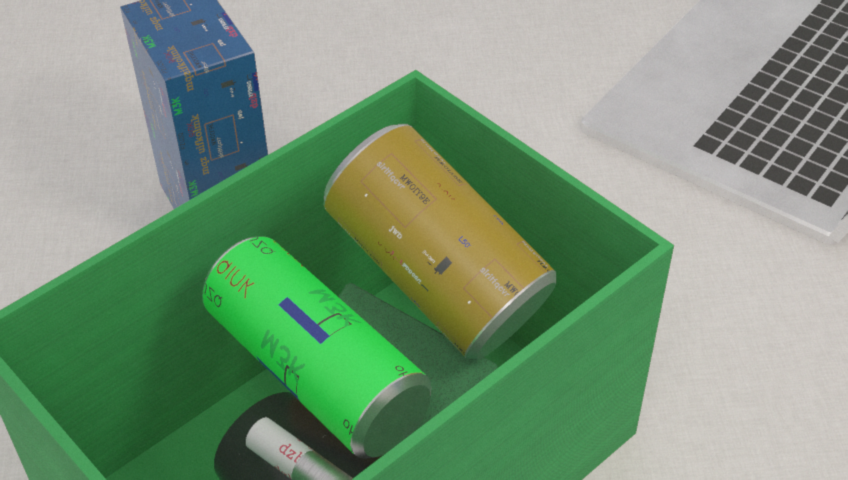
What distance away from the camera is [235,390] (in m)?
0.78

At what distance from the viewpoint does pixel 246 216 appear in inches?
27.30

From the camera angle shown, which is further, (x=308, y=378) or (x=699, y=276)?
(x=699, y=276)

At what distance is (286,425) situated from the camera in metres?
0.66

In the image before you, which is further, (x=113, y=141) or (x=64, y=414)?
(x=113, y=141)

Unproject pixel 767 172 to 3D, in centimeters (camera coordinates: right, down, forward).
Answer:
(25.3, -5.0, 90.1)

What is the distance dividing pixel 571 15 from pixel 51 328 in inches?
23.03

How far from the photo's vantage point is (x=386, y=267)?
65.1 cm

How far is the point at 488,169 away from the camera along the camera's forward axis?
2.372ft

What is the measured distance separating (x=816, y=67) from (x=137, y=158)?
54.5 cm

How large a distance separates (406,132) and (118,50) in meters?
0.46

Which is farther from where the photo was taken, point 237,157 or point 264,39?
point 264,39

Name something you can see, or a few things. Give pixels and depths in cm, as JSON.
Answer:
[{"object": "can", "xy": [438, 240], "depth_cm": 62.9}]

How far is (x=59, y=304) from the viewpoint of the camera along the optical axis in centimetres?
62.8

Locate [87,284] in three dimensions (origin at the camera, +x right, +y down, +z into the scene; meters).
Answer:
(-0.175, 0.023, 0.634)

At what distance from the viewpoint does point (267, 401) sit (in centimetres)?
67.9

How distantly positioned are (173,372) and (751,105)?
0.50 m

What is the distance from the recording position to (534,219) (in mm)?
713
